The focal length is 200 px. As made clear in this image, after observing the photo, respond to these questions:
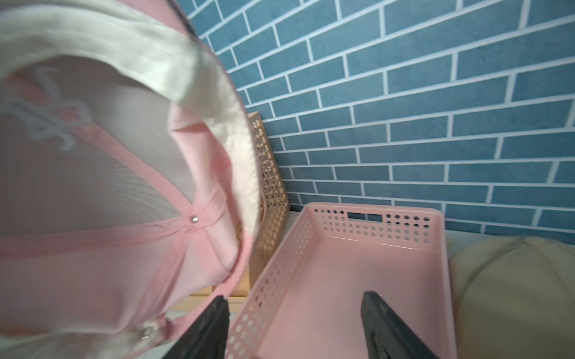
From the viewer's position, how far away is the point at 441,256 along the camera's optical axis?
0.935ft

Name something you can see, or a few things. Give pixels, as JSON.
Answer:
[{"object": "tan cap", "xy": [513, 296]}]

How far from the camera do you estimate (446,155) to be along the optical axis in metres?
0.35

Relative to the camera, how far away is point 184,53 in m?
0.09

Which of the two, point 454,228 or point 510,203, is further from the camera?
point 454,228

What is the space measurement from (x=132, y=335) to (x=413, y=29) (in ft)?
1.53

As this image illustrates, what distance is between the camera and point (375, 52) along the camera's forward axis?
0.34 m

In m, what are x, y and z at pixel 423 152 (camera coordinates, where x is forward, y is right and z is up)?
(0.374, 0.246, 0.058)

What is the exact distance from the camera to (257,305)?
0.32m

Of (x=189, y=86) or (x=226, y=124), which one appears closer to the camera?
(x=189, y=86)

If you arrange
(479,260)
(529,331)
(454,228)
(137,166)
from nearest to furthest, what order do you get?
(137,166)
(529,331)
(479,260)
(454,228)

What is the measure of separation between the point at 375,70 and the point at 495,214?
319 millimetres

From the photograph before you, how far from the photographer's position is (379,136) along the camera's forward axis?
1.325ft

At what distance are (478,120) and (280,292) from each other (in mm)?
417

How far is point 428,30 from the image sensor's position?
29.1 centimetres

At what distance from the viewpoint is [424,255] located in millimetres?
368

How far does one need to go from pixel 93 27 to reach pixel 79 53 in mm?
16

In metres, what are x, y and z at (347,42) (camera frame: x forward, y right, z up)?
(0.352, 0.100, 0.233)
